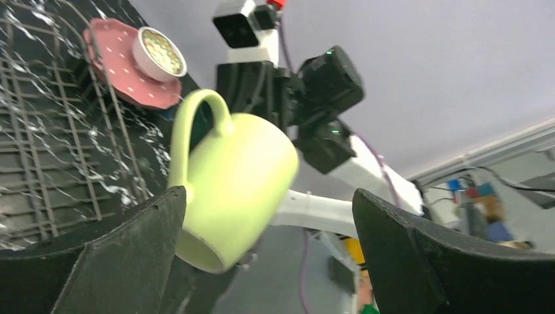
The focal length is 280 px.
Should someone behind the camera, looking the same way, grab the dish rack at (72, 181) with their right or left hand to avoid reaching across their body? left
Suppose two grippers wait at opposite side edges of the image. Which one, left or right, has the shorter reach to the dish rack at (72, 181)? left
